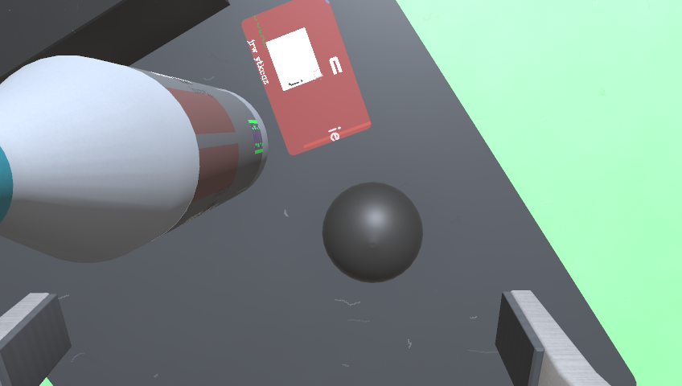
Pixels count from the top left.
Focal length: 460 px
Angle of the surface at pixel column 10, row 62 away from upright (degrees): 90°
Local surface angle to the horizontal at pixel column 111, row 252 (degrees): 61°
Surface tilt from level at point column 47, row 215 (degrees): 60°
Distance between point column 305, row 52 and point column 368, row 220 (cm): 11 cm
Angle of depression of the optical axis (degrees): 81°
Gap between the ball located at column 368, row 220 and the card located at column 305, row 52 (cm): 3 cm
